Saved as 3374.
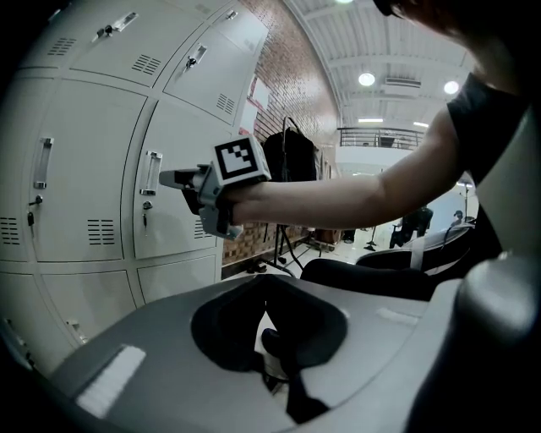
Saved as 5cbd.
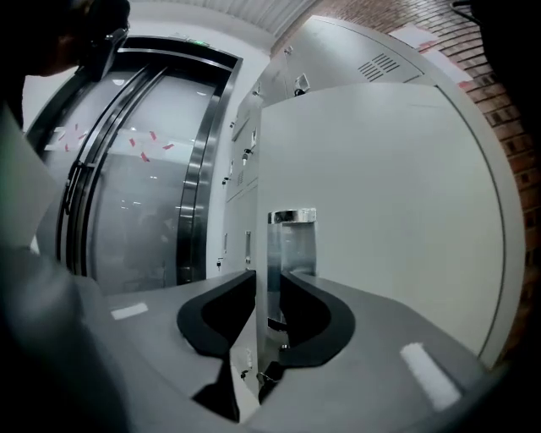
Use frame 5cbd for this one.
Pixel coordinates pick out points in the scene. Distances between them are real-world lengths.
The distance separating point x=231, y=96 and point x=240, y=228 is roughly 119.5 cm.
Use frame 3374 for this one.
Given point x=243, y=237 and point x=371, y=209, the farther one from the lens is point x=243, y=237.
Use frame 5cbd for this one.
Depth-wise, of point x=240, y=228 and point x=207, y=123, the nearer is point x=240, y=228.
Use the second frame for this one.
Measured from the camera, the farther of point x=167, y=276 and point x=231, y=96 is point x=231, y=96.
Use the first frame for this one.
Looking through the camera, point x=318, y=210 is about 17.1 cm away.
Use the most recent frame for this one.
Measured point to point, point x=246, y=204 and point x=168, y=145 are 88.6 cm apart.
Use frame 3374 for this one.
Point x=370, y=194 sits 15.6 cm from the camera.
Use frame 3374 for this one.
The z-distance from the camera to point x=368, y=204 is 15.8 cm.
